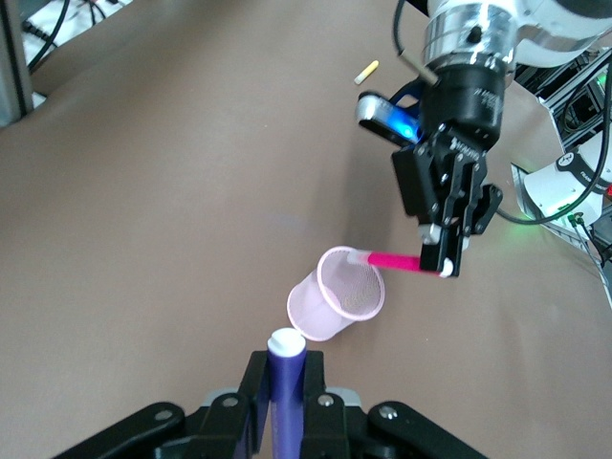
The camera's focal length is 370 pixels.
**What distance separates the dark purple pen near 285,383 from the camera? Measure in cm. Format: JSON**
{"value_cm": 14.8}

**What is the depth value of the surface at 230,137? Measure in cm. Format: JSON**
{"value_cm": 59.5}

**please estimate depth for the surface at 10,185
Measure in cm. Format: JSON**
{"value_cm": 40.9}

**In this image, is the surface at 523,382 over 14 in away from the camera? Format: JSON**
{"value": true}

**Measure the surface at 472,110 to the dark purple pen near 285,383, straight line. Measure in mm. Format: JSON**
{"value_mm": 270}

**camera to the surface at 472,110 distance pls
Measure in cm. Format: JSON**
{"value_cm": 30.7}

